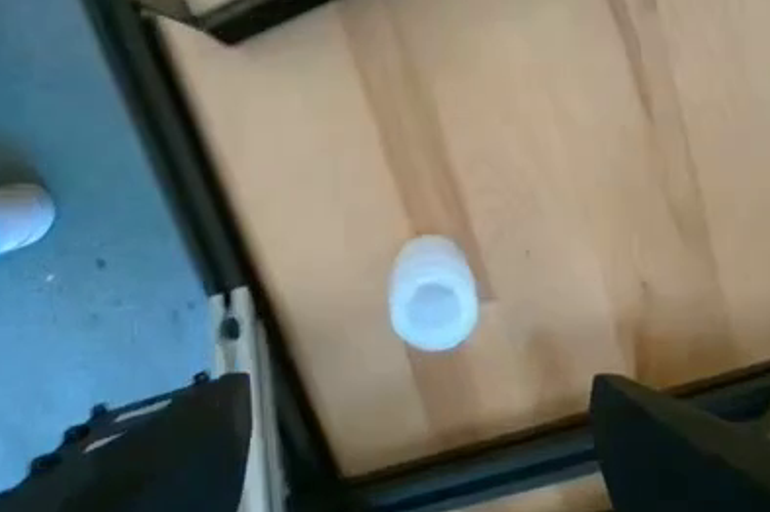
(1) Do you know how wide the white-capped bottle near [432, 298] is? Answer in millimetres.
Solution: 32 mm wide.
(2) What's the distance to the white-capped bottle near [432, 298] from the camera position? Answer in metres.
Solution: 0.220 m, roughly.
